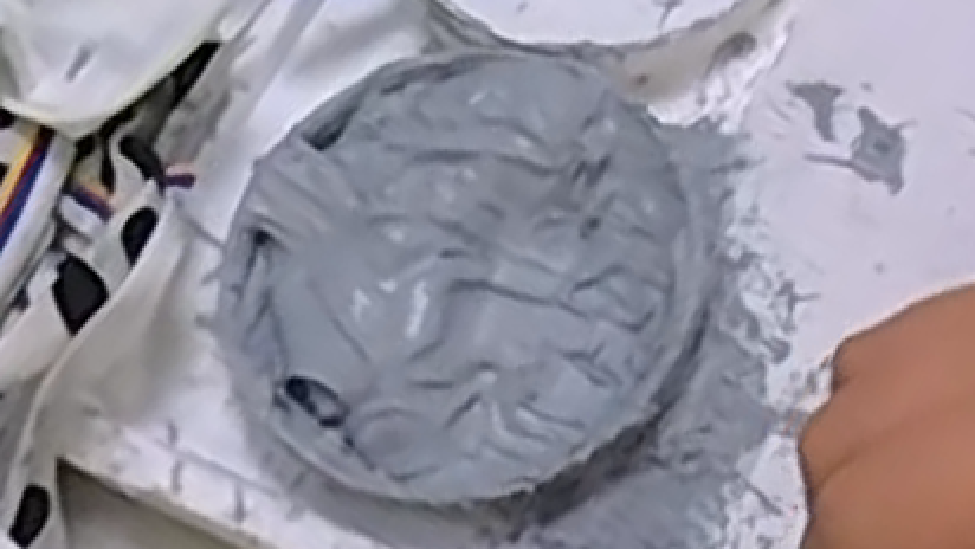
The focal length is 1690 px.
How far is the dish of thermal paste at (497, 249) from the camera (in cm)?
35.5
